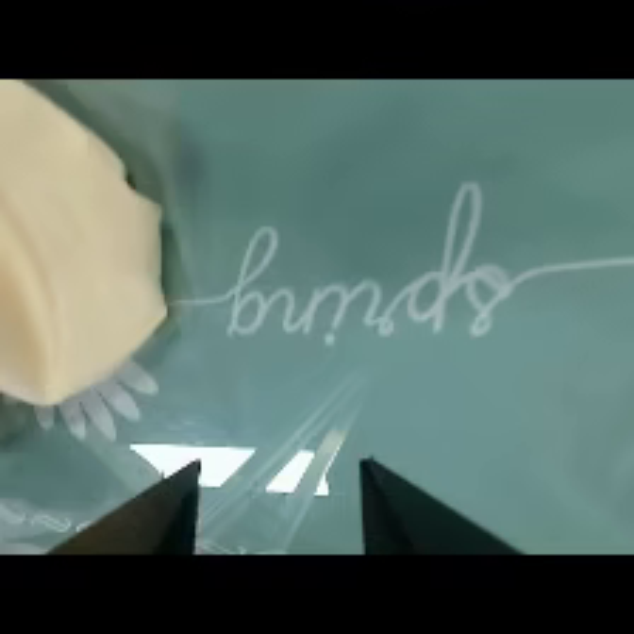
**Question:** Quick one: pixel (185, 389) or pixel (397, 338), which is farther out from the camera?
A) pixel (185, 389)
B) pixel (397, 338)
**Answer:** A

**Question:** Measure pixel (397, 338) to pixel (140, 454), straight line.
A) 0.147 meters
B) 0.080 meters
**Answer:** A

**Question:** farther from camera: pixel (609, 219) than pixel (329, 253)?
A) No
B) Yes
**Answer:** A

